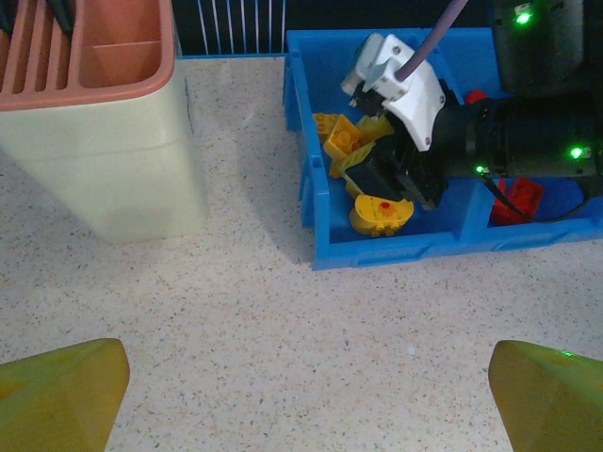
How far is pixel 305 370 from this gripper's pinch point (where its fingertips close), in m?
0.267

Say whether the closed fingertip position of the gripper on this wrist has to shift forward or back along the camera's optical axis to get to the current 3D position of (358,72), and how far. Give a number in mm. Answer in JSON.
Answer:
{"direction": "forward", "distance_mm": 156}

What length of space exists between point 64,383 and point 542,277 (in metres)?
0.457

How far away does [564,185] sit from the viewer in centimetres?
39.4

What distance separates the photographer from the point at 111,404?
0.287ft

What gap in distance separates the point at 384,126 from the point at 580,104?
0.548 ft

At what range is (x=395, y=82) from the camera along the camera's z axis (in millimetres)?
226

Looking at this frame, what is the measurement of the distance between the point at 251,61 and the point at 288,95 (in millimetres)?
157

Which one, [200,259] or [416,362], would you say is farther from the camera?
[200,259]

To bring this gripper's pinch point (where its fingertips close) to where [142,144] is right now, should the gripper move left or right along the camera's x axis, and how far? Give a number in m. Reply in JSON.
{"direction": "left", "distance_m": 0.111}

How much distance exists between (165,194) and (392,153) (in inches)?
7.51

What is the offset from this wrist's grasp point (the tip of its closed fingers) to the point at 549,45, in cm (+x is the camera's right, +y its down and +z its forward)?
(13.3, -13.1, 10.3)

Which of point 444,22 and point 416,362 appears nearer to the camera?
point 444,22

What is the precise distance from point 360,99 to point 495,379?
201 mm

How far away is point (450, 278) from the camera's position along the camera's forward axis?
15.51 inches

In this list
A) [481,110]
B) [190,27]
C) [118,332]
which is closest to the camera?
[481,110]

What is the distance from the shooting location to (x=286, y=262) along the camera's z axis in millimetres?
387

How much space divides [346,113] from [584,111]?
29.9 centimetres

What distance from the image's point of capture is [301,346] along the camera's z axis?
0.350 metres

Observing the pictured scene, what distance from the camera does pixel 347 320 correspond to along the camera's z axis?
36.5 centimetres

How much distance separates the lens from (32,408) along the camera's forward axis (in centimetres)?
6.3

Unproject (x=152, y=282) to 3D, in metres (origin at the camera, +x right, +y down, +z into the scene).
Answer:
(-0.149, 0.057, 0.366)

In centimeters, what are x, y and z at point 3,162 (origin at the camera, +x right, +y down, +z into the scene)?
(-34.0, -7.2, 41.3)

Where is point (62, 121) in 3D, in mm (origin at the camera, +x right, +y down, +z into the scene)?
(-143, -62, 217)

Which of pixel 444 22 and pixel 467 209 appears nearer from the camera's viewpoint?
pixel 444 22

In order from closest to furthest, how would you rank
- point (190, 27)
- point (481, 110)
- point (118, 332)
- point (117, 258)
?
point (481, 110)
point (118, 332)
point (117, 258)
point (190, 27)

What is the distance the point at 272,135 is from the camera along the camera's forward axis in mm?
463
